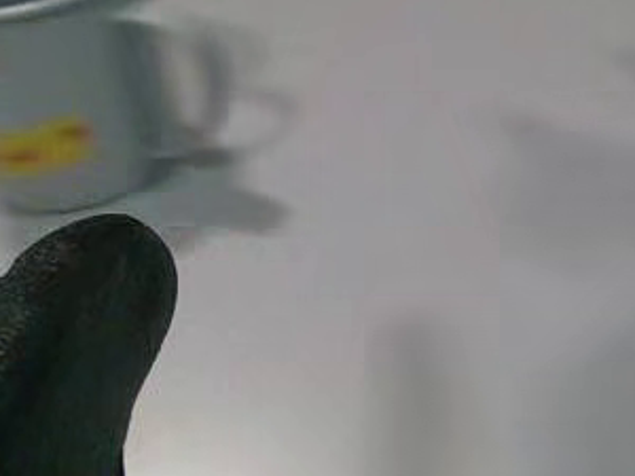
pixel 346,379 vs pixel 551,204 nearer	pixel 346,379
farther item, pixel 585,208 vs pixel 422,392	pixel 585,208
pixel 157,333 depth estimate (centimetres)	10.3
